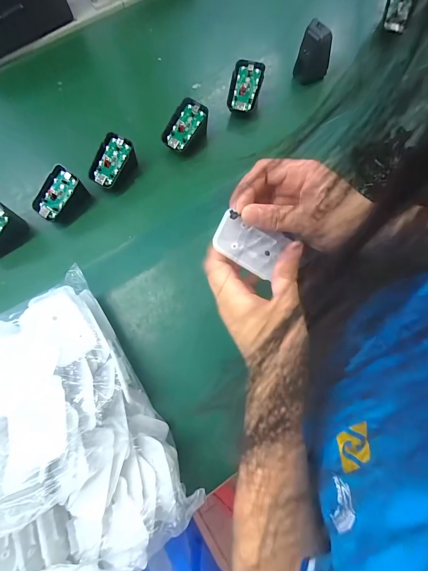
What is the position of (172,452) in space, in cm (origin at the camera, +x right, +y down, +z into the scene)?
(-3.9, 15.9, 25.4)

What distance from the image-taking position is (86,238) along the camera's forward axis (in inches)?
14.32

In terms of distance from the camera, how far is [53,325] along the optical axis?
0.27 meters

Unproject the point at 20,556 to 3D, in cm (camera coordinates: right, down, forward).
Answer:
(-16.1, 22.5, 22.2)

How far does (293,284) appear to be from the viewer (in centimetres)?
20.5

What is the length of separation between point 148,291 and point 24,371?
0.500 feet

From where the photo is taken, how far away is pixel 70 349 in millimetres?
260

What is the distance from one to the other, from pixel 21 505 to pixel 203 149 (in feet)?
1.41

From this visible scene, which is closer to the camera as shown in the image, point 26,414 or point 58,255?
point 26,414

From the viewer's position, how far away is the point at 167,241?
361 millimetres

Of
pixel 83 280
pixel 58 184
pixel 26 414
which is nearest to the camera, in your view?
pixel 26 414

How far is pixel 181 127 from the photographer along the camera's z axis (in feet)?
1.22

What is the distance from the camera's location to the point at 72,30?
0.45 m

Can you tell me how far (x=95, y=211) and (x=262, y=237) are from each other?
260 mm

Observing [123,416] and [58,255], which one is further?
[58,255]

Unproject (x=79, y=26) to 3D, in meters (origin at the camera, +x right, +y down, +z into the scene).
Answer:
(-0.227, -0.437, 0.451)

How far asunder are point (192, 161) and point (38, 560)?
462 mm

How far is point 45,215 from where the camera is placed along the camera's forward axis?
0.35 metres

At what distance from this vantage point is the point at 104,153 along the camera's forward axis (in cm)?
36.0

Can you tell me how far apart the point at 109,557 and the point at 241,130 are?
515 mm

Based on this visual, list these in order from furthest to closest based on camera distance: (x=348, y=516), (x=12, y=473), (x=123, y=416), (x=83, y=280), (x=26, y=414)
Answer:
(x=83, y=280)
(x=123, y=416)
(x=26, y=414)
(x=12, y=473)
(x=348, y=516)

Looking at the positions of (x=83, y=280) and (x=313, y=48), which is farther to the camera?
(x=313, y=48)

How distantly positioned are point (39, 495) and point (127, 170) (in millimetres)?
362
